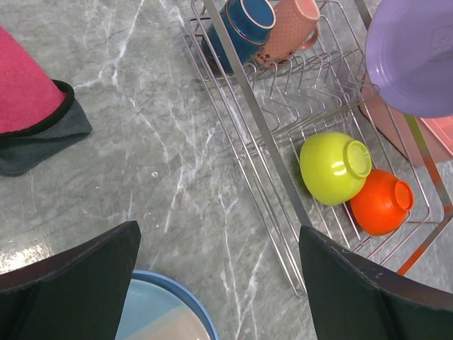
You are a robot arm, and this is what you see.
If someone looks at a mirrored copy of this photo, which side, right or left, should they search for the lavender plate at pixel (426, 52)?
left
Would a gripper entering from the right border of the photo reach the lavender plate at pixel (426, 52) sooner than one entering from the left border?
yes
